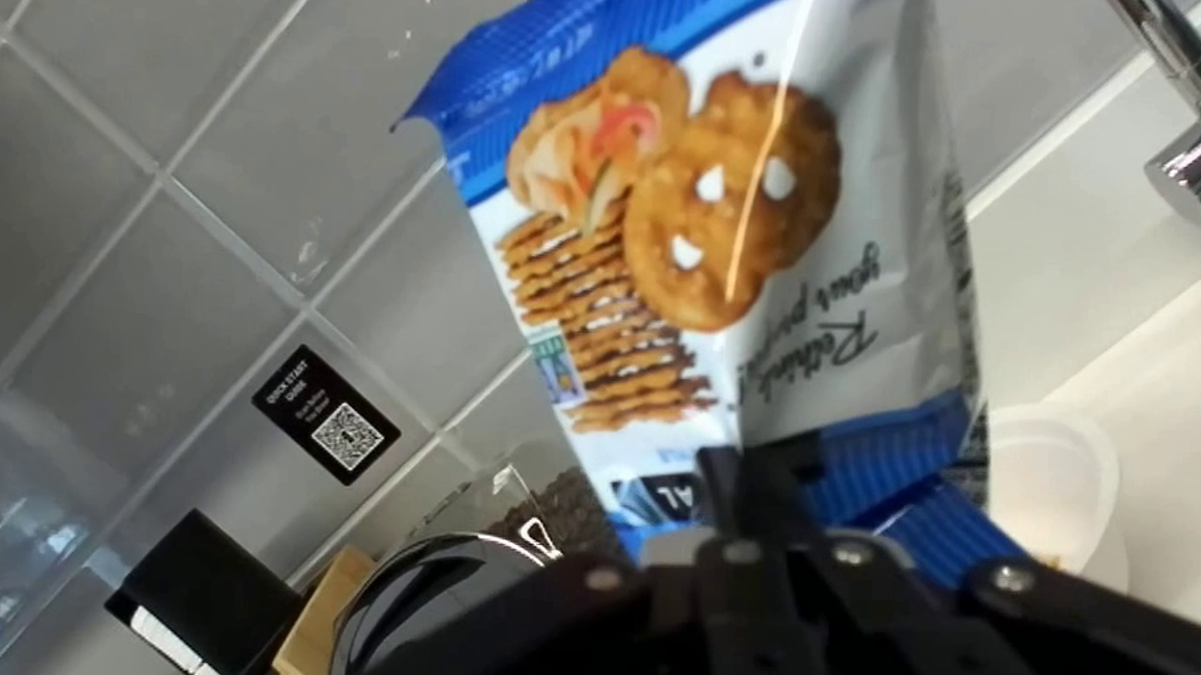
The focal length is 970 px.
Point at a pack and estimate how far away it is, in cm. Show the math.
Location: (713, 208)
Edge pixels: (509, 303), (965, 235)
Size in the image = √((965 - 509)² + (303 - 235)²) = 461 px
Actual size ≈ 7.4 cm
Depth = focal length × actual size / size in the image = 970 × 7.4 / 461 = 15.6 cm
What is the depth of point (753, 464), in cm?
15.5
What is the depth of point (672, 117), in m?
0.143
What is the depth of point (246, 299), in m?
0.539
